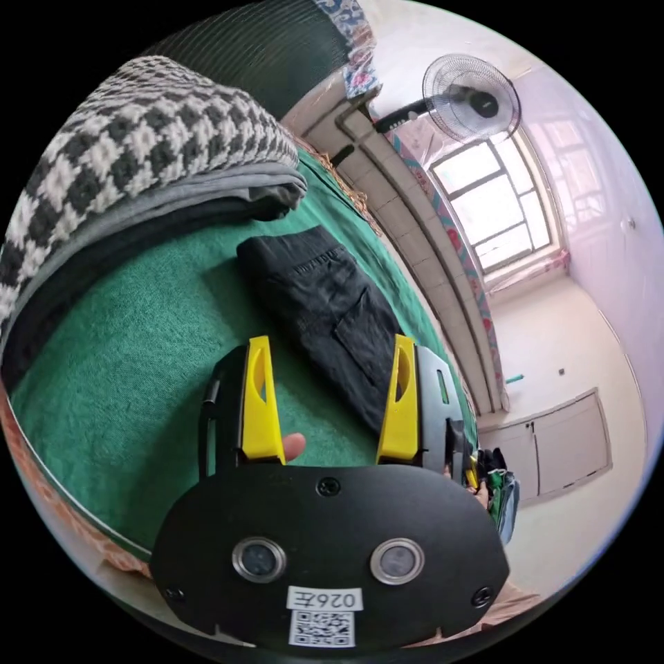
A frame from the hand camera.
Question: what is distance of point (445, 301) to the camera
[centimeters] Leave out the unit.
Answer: 160.3

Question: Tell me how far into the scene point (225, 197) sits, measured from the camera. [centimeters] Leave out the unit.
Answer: 16.8

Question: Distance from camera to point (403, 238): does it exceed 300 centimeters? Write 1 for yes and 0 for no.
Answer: 0

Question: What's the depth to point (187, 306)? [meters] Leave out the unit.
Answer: 0.155

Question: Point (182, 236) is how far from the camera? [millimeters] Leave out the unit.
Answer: 160

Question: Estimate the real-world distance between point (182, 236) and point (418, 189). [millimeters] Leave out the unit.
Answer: 1510

